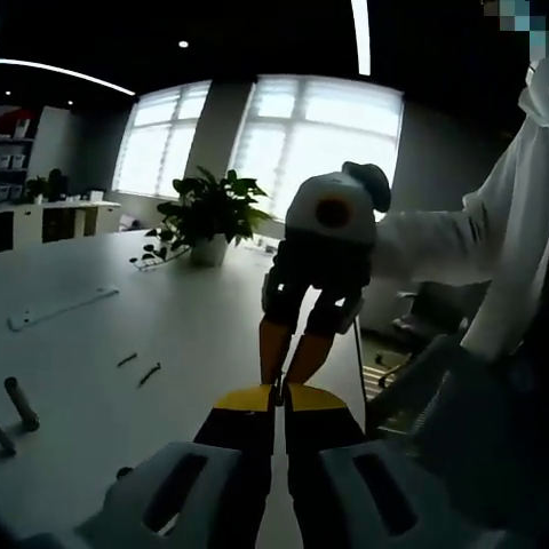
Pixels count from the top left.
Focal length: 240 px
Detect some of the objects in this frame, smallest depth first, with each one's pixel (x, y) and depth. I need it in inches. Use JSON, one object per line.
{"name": "green potted plant", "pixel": [209, 213], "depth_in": 30.9}
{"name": "black office chair", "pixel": [434, 312], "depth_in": 73.8}
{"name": "white window blind", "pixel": [294, 129], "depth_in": 91.6}
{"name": "white cabinet", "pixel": [108, 217], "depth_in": 101.7}
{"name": "white window blind", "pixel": [159, 133], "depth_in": 113.9}

